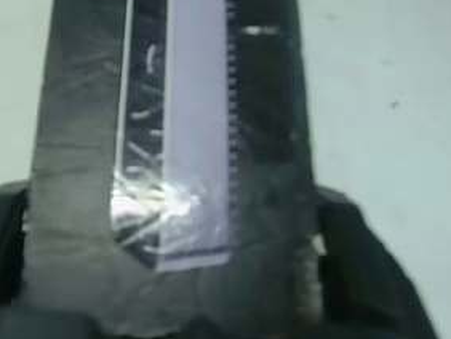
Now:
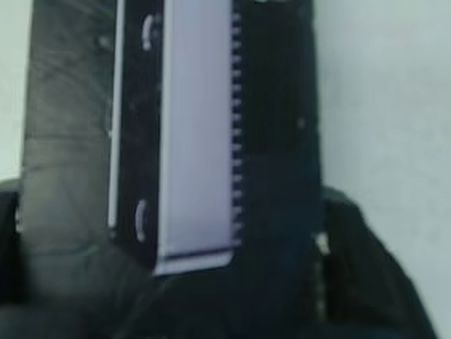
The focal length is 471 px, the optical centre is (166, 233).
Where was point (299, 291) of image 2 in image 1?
moved
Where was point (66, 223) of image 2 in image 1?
moved
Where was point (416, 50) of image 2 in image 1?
[354, 95]
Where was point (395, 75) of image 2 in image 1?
[340, 105]
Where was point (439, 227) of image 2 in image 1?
[360, 198]
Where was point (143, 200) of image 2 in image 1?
moved
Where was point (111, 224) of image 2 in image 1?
moved
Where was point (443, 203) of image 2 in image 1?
[364, 185]
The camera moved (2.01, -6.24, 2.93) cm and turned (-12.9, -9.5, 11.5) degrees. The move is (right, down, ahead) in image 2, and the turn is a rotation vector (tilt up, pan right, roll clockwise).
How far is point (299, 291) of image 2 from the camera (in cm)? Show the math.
Same point in image 1: it moved, so can't triangulate
Depth by eye ~ 8.4 cm
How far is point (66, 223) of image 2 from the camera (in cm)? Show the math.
Same point in image 1: it moved, so can't triangulate
Depth by eye ~ 8.7 cm
